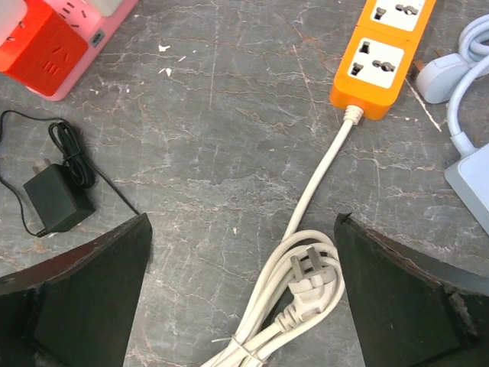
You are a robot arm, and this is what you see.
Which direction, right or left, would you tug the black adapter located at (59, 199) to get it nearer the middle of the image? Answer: right
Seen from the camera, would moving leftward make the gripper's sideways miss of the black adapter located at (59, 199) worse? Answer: no
